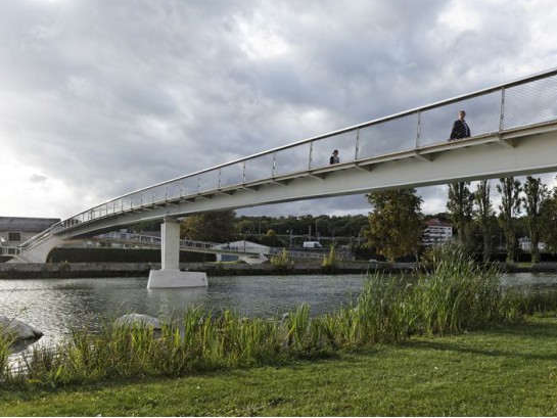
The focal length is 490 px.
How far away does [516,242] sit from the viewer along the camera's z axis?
59691 millimetres

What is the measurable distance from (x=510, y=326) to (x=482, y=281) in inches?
44.6

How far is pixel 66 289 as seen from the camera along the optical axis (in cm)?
3052

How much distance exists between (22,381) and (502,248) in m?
78.1

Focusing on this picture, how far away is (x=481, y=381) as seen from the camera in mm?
6126

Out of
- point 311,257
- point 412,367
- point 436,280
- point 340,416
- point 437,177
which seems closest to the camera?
point 340,416

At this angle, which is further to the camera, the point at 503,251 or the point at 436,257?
the point at 503,251

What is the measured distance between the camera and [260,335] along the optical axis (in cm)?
875

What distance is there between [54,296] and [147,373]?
844 inches

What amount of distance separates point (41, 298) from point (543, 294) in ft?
74.1

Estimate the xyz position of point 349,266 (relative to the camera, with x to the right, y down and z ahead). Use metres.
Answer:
(7.31, 5.93, 51.16)

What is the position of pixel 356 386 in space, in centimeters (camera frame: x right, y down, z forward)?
(95, 217, 604)

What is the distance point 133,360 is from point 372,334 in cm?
449

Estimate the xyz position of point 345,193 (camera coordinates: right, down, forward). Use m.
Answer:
(2.81, -0.64, 20.49)

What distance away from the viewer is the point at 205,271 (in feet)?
150

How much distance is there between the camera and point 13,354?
1082 centimetres

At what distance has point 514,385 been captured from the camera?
19.3 ft

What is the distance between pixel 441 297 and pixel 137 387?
682 centimetres

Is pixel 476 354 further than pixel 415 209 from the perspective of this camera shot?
No

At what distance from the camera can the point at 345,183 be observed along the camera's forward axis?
20.3 meters

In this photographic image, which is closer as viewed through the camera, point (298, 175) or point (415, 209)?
point (298, 175)

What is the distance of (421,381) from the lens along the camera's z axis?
245 inches

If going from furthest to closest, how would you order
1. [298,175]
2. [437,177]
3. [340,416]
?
[298,175] → [437,177] → [340,416]
